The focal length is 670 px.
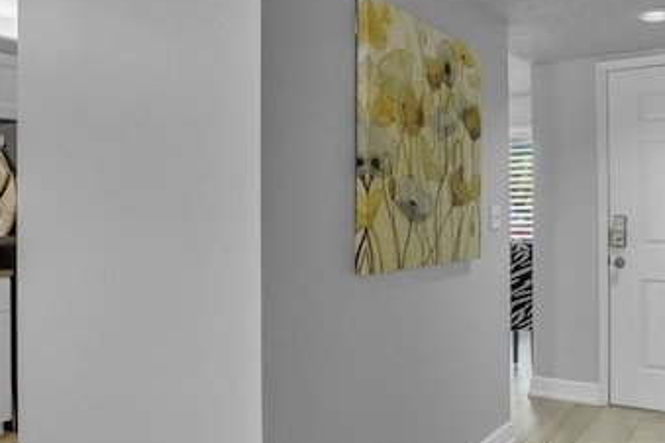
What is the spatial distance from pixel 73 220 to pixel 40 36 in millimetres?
631

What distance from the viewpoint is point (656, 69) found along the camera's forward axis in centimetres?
369

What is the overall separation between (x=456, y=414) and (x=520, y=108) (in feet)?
15.1

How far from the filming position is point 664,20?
10.3 ft

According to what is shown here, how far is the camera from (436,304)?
2.62m

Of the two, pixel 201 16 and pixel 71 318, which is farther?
pixel 71 318

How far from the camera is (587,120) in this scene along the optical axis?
3951mm

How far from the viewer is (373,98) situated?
2170 millimetres

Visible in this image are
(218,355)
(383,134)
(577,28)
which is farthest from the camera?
(577,28)

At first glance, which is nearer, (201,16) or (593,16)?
(201,16)

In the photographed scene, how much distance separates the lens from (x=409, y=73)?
2379 millimetres

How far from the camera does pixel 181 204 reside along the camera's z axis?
193cm

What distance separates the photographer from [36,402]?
92.5 inches

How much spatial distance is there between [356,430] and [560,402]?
7.51 feet

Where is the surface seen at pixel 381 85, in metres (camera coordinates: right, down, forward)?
(0.17, -0.45, 2.22)

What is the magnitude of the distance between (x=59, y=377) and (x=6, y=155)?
1.77m

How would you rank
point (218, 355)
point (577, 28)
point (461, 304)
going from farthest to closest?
point (577, 28)
point (461, 304)
point (218, 355)

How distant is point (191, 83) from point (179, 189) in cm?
30

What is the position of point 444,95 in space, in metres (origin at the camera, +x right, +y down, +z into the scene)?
(0.45, -0.50, 2.60)

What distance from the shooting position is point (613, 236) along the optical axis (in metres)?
3.86

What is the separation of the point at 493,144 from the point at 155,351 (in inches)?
73.3

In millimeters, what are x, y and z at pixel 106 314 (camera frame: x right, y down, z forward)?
(-680, 286, 2118)

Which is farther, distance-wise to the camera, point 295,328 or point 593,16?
point 593,16
